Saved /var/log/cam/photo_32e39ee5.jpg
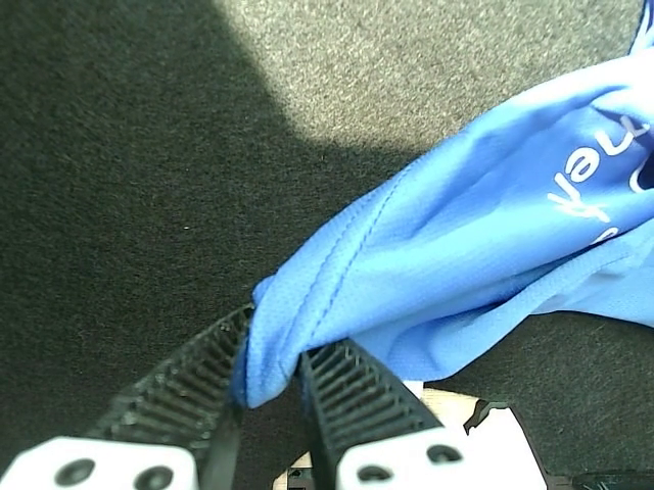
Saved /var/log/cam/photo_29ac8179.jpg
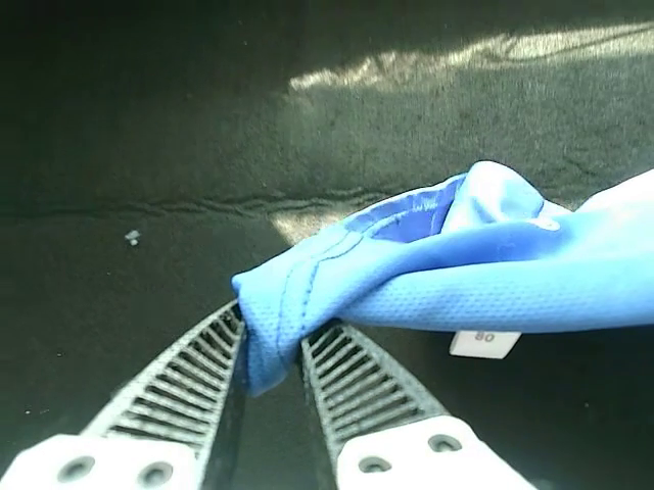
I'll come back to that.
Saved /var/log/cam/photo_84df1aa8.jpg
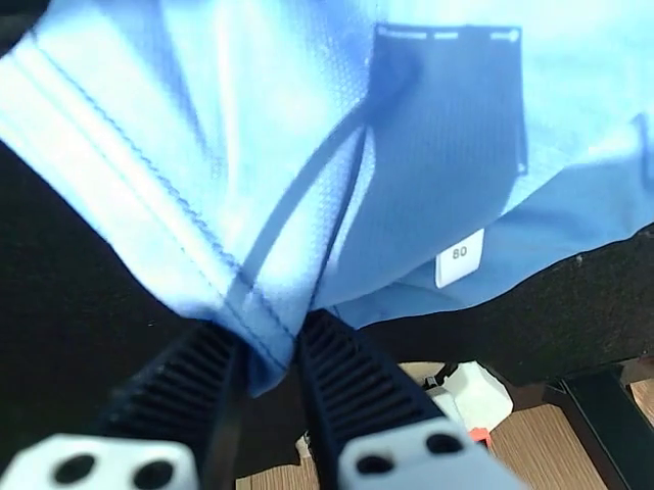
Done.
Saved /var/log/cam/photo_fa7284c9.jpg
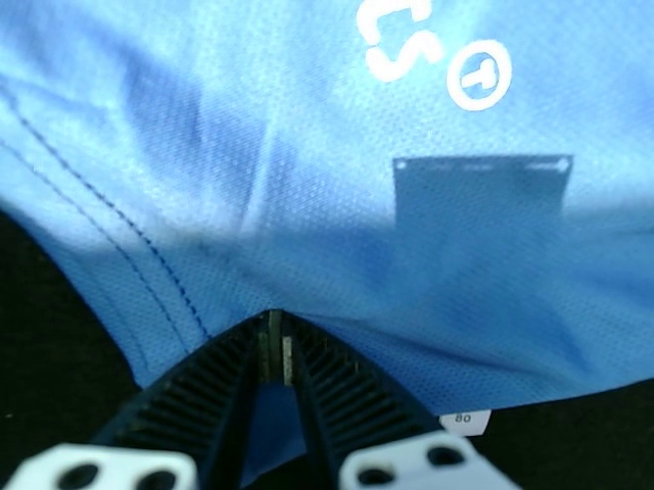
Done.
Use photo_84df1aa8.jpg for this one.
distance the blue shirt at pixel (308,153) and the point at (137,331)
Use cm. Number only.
12.5
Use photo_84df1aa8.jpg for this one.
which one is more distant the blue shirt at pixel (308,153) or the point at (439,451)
blue shirt at pixel (308,153)
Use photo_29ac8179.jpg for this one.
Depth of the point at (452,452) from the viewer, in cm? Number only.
7.6
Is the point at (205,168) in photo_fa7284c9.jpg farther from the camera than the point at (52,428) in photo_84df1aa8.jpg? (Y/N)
N.
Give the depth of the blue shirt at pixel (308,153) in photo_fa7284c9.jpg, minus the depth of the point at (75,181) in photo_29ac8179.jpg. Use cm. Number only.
-30.1
